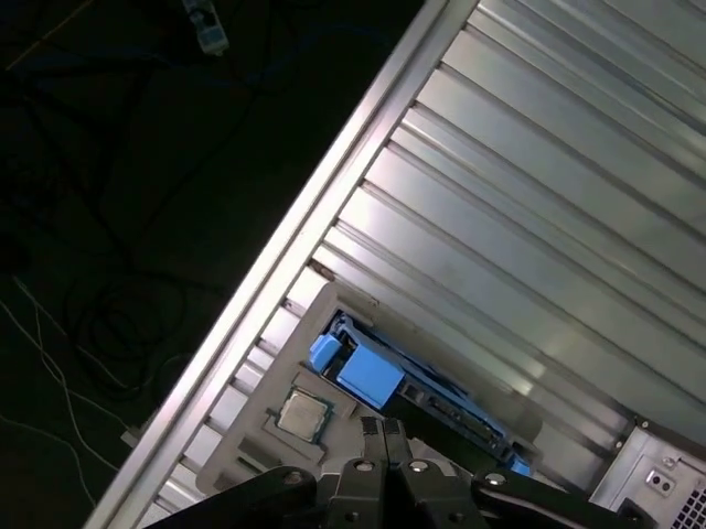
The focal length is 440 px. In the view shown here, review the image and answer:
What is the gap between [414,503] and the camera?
0.314 ft

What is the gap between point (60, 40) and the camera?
116.4 centimetres

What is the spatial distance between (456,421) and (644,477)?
238mm

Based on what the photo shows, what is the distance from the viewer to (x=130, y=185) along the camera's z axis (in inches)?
46.46

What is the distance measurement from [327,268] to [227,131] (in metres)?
0.95

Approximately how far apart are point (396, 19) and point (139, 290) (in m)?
1.02

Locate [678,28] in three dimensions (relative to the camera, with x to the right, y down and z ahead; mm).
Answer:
(279, -207, 370)

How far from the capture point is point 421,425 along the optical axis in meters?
0.21

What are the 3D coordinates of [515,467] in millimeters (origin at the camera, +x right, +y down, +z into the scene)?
(77, 94, 205)

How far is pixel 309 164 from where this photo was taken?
117.8cm

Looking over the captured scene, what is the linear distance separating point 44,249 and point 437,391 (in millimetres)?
1311

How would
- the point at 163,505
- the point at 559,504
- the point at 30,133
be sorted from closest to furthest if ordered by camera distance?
the point at 559,504, the point at 163,505, the point at 30,133

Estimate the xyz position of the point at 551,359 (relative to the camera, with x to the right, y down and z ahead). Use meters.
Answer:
(0.169, 0.076, 0.369)

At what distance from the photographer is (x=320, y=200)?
14.48 inches

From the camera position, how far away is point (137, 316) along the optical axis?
1192 millimetres

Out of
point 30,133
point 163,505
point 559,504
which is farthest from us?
point 30,133

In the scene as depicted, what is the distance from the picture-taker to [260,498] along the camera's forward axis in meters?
0.10

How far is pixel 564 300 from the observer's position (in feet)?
1.21

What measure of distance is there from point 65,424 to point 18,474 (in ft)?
0.64

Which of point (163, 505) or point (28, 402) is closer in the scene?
point (163, 505)

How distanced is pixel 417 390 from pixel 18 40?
149.3cm

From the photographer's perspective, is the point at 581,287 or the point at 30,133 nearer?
the point at 581,287

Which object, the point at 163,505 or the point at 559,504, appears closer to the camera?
the point at 559,504
